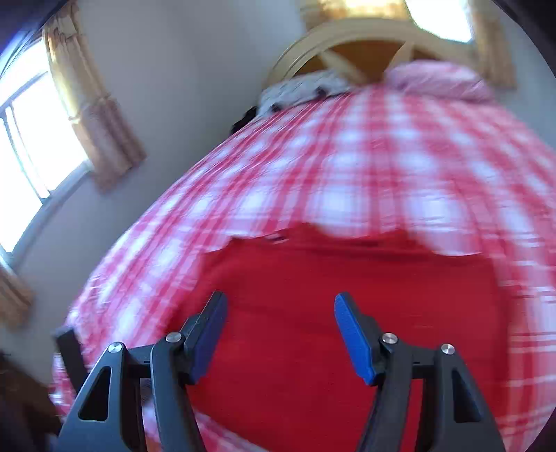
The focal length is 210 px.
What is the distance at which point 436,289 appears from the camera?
183mm

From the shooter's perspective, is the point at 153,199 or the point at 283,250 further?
the point at 153,199

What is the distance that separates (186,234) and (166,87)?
63.85 inches

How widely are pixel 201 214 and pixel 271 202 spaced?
189mm

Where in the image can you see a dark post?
(71,355)

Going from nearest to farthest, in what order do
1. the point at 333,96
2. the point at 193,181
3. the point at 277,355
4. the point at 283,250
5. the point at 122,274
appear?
the point at 277,355, the point at 283,250, the point at 122,274, the point at 193,181, the point at 333,96

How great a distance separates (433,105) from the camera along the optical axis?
55.6cm

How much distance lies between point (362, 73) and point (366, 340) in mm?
1609

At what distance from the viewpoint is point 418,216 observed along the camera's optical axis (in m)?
0.261

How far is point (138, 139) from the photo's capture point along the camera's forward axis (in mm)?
1141

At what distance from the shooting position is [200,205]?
1.675 feet

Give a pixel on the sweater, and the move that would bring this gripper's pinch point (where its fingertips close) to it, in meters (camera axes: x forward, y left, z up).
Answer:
(352, 269), offset (0.110, -0.084, 0.002)

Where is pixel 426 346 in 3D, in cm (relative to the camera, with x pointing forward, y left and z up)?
(14.8, -13.8, -10.1)

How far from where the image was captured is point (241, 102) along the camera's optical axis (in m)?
1.587

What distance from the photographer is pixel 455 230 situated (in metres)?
0.219

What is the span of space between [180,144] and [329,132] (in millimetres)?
1352

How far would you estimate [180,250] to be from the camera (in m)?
0.409

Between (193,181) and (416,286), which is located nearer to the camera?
(416,286)

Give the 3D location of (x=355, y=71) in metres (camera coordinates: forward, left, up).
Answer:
(1.055, -0.512, 1.146)
